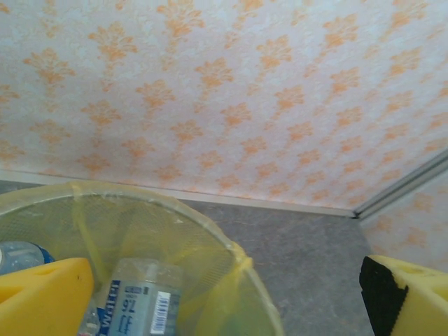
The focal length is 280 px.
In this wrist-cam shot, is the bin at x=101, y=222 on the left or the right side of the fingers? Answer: Left.
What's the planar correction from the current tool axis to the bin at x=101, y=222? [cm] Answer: 10.9 cm to the left and 7.7 cm down.
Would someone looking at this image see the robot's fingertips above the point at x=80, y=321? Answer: Yes.
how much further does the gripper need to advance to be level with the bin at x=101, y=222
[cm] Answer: 12.8 cm.
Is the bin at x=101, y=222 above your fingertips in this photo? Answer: Yes.
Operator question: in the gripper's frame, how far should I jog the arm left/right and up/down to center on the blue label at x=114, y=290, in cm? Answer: 9.9 cm to the left and 13.6 cm down.
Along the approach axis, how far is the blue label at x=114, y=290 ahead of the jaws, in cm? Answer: 10.5 cm.
